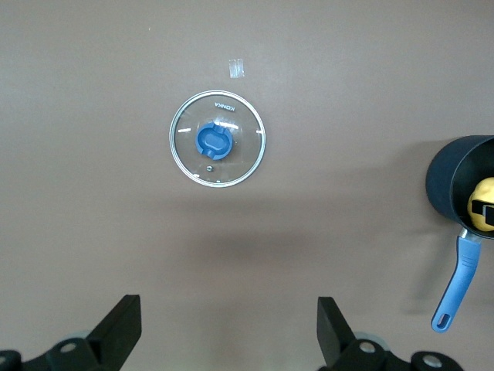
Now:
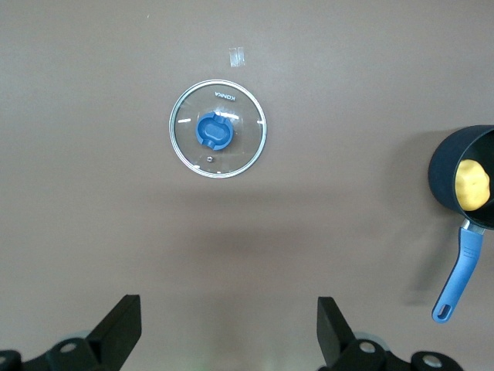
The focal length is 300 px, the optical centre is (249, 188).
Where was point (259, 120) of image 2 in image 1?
[258, 130]
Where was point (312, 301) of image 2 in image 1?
[312, 308]
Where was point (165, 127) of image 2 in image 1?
[165, 136]
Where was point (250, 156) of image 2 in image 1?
[249, 165]
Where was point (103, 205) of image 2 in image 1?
[102, 214]
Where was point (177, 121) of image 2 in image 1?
[177, 131]
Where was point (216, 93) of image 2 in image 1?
[216, 104]
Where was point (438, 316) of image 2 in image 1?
[438, 325]
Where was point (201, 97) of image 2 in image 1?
[201, 108]
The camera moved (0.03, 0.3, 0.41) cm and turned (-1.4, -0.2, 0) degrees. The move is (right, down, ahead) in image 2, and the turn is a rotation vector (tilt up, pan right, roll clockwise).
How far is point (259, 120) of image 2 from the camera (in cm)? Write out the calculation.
Same point in image 1: (258, 130)
Lens distortion: small
Corrected for the turn = (258, 130) rotated by (1.4, 0.2, 0) degrees = (259, 122)
Parallax in y = 122 - 120 = 2 px, too small to triangulate
Depth ≈ 52.5 cm
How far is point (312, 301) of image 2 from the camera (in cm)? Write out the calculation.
Same point in image 1: (312, 308)
Lens distortion: small
Corrected for the turn = (312, 308) rotated by (1.4, 0.2, 0) degrees = (312, 300)
Parallax in y = 300 - 301 = -1 px, too small to triangulate
Depth ≈ 59.7 cm
